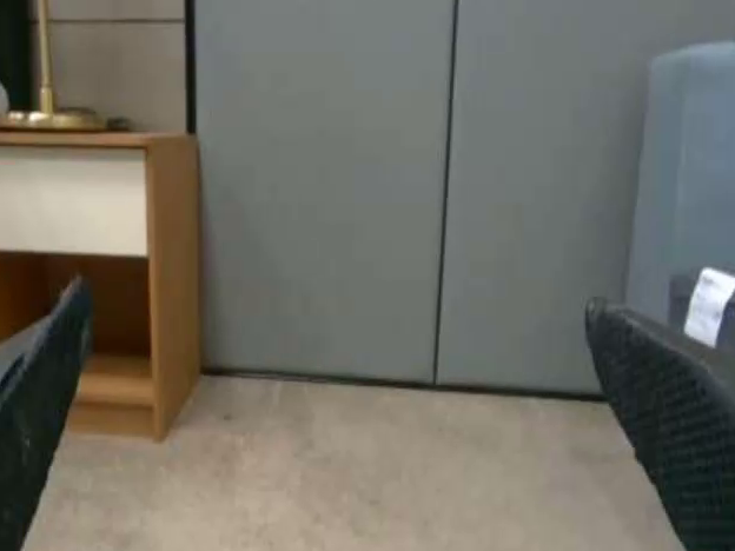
(1) The surface at [429, 520] further away than the surface at [265, 265]? Yes or no?
Solution: no
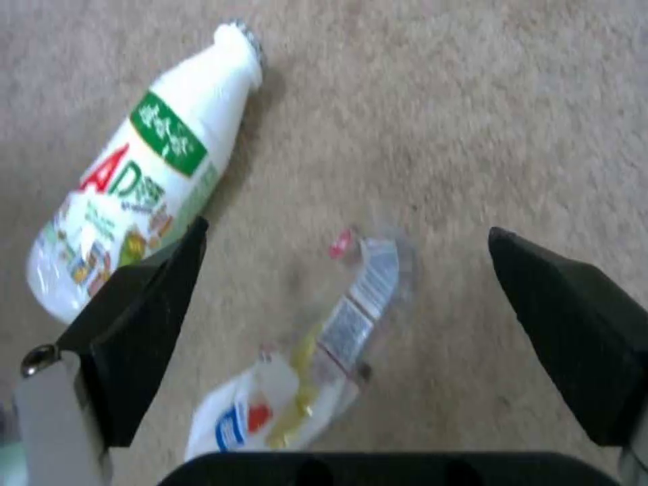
(2) The surface at [578, 90] further away than the small crumpled wrapper at pixel [337, 351]? Yes or no?
Solution: yes
